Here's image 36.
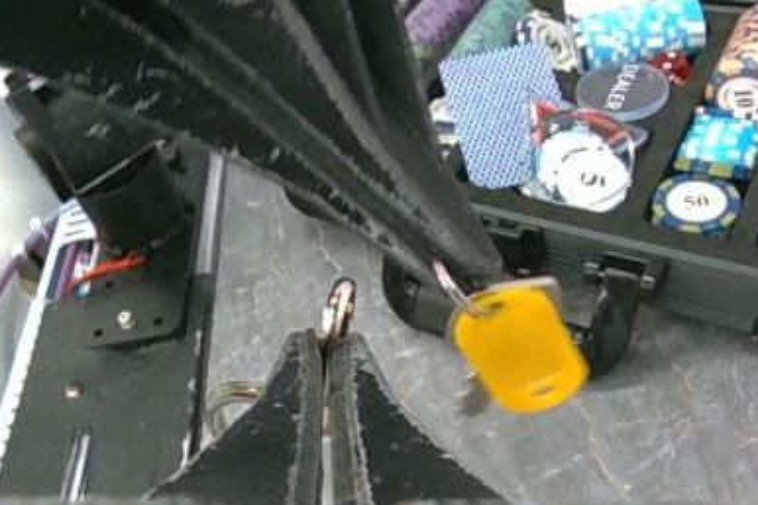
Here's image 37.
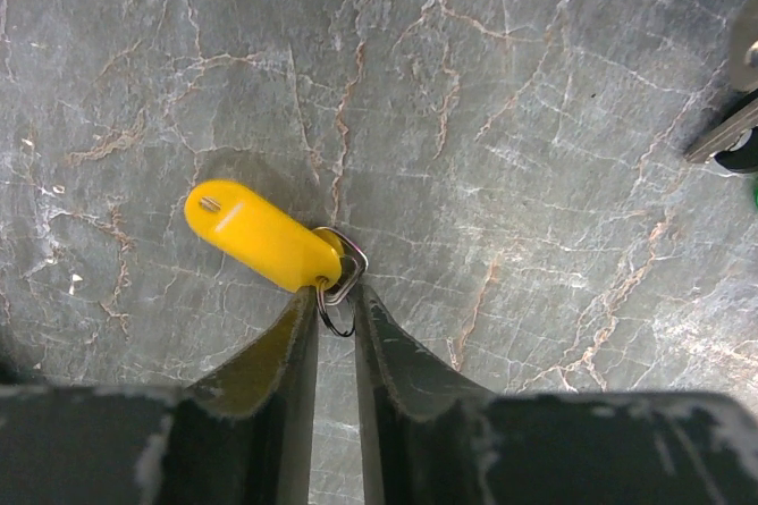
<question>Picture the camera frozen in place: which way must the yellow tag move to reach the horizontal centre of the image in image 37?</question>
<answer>right</answer>
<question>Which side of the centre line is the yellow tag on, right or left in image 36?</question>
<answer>right</answer>
